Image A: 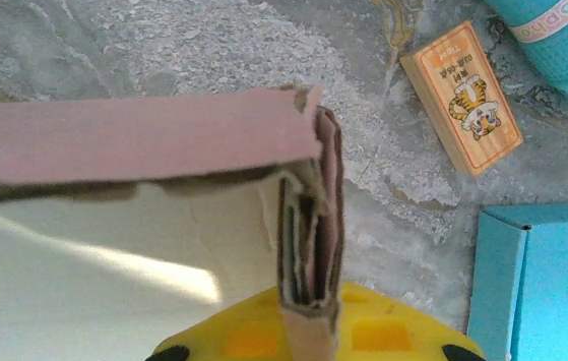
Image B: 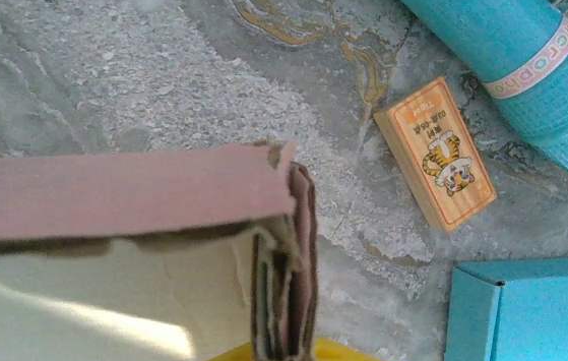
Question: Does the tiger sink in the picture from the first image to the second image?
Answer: Yes.

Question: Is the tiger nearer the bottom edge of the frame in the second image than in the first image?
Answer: Yes.

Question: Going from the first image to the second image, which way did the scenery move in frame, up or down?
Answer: Down.

